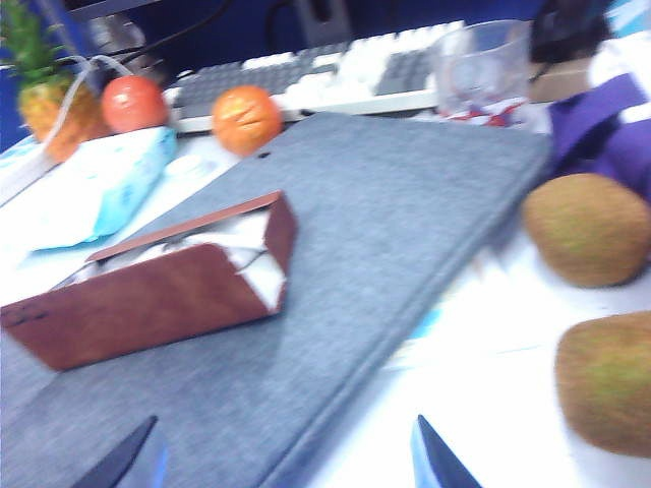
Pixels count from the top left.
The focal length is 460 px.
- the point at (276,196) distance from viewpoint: 30.5 centimeters.
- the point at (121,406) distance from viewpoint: 25.3 centimeters.
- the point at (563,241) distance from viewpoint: 24.7 centimeters.
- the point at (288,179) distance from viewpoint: 39.3 centimeters.
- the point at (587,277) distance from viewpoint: 24.8 centimeters.
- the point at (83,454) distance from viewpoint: 23.5 centimeters.
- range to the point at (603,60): 33.4 centimeters.
